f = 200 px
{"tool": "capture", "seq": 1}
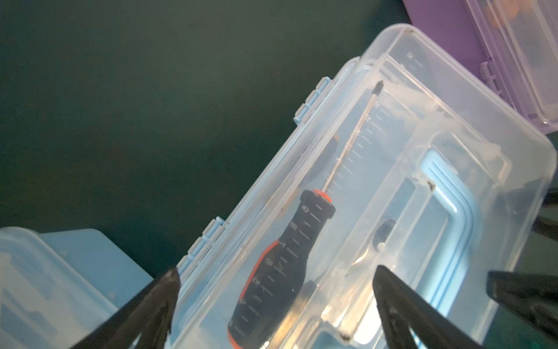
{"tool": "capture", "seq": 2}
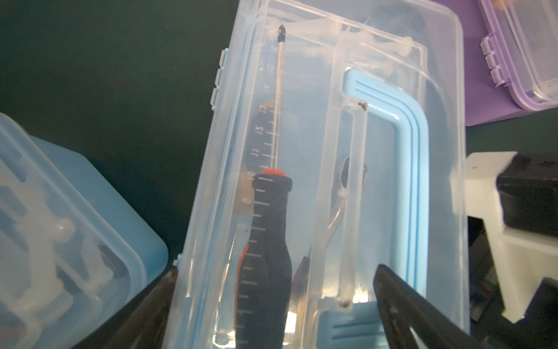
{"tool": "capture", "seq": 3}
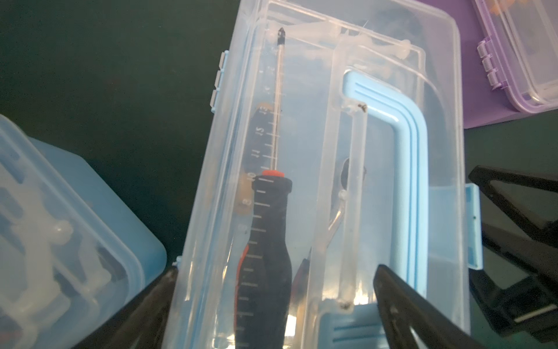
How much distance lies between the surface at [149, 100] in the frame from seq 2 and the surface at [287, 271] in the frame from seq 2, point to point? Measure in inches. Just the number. 8.1
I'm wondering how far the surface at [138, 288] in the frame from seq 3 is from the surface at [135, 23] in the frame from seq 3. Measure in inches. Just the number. 9.6
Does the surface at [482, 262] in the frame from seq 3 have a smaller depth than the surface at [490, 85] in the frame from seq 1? Yes
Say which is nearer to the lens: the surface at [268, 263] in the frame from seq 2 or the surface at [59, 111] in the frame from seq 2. surface at [268, 263] in the frame from seq 2
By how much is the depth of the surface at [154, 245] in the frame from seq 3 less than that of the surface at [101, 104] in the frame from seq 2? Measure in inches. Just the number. 1.1
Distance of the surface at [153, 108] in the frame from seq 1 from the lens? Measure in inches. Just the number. 8.6
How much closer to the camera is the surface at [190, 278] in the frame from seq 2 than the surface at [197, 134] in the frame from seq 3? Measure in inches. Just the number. 3.8
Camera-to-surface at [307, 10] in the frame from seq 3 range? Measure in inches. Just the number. 4.5
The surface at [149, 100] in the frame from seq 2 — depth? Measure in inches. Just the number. 7.9
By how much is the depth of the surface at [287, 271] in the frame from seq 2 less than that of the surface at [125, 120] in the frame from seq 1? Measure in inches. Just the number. 4.6
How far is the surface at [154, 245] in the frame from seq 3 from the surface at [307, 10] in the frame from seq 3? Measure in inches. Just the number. 7.8
